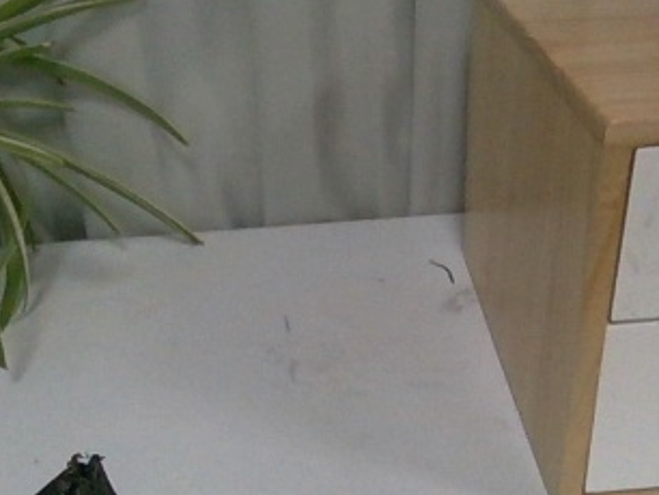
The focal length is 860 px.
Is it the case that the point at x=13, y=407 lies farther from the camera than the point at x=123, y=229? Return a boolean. False
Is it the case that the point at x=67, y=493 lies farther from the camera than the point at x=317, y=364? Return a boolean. False
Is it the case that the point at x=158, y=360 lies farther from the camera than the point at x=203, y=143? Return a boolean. False
